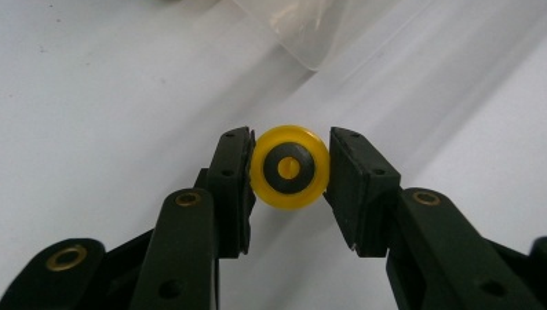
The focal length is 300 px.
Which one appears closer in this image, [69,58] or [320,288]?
[320,288]

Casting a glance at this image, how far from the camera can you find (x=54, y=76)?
0.155 meters

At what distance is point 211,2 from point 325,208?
0.413 feet

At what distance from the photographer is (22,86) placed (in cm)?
15.4

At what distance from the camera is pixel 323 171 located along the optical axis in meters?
0.094

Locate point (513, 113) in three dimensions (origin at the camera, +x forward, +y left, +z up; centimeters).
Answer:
(14.1, -11.3, 2.0)

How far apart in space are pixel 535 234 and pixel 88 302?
163 mm

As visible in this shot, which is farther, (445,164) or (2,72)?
(2,72)

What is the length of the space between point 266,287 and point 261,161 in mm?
60

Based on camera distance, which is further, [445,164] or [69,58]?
[69,58]

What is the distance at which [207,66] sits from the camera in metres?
0.152

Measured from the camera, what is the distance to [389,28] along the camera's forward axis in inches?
6.06

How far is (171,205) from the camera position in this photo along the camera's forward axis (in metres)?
0.068

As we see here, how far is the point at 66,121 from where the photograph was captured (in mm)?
148

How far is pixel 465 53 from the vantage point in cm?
15.0

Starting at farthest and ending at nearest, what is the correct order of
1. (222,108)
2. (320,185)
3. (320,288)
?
1. (222,108)
2. (320,288)
3. (320,185)

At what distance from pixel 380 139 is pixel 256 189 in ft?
0.233

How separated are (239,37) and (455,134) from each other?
11.6 centimetres

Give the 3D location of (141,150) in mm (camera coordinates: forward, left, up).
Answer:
(141, 63, 2)

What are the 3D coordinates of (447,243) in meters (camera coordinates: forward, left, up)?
(0.054, -0.032, -0.016)

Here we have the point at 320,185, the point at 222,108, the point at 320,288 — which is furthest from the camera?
the point at 222,108

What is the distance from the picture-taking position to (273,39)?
0.155 metres

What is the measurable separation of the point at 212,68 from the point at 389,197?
0.114m
